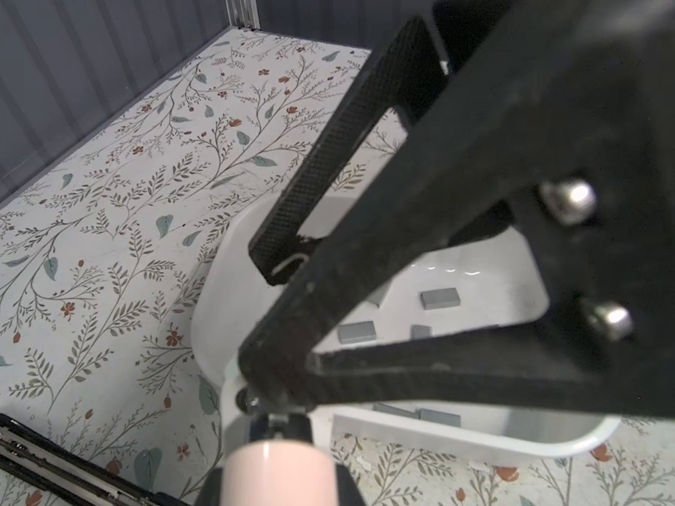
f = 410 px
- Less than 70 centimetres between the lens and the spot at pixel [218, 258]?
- yes
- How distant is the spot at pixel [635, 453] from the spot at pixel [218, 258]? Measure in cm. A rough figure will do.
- 29 centimetres
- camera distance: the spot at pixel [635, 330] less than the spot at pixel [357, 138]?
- yes
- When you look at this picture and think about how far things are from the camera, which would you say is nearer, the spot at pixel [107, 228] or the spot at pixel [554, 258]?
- the spot at pixel [554, 258]
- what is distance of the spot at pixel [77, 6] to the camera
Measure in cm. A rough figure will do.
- 48 centimetres
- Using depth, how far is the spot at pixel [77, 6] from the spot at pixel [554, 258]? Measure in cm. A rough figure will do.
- 63 centimetres
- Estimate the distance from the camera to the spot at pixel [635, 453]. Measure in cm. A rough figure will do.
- 27 centimetres
